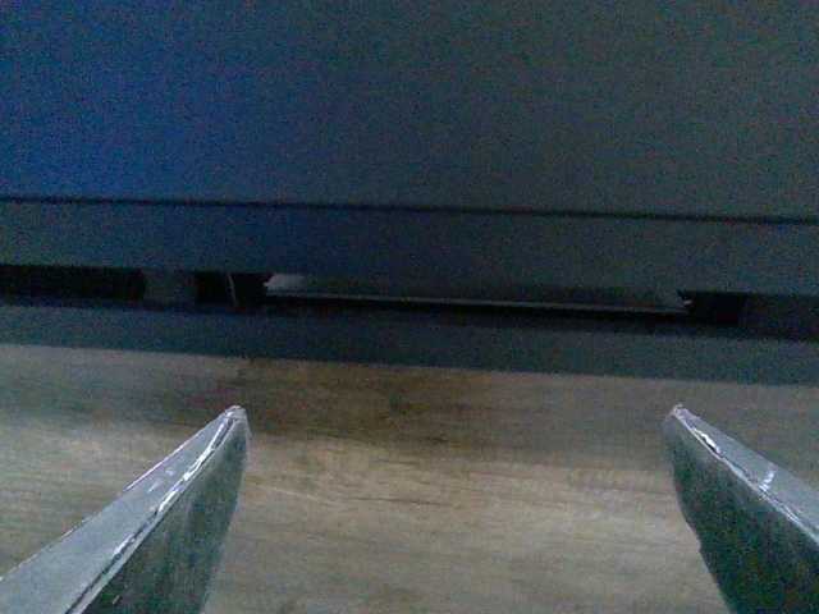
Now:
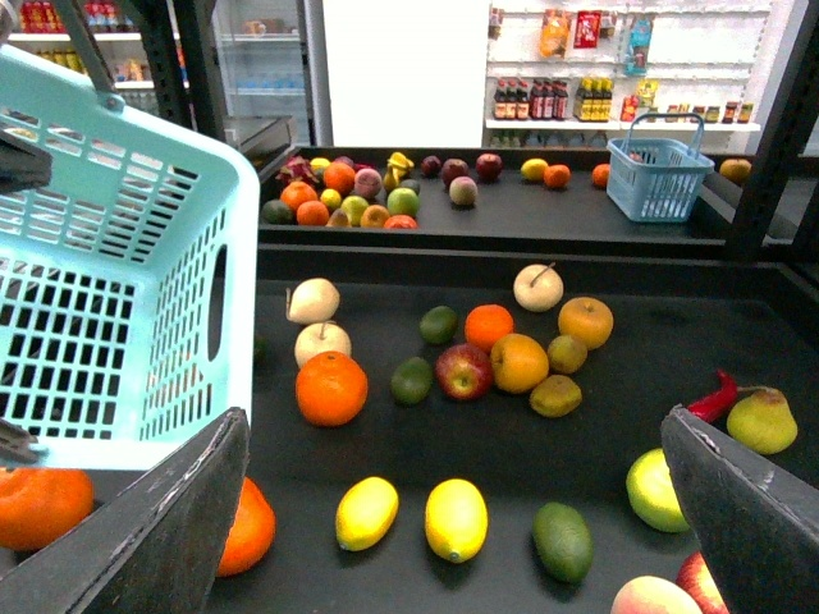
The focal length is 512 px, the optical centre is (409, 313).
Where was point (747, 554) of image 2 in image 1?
on the gripper
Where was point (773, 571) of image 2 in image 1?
on the gripper
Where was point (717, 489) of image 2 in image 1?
on the gripper
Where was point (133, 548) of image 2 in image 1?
on the gripper
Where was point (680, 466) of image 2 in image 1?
on the gripper
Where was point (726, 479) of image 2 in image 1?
on the gripper
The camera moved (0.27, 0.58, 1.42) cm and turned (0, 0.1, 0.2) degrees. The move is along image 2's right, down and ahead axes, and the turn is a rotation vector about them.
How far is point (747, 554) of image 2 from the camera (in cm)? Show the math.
In image 1: it moves with the camera, so can't triangulate
Depth: about 7.8 cm
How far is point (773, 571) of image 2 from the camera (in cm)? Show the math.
In image 1: it moves with the camera, so can't triangulate
Depth: about 7.4 cm
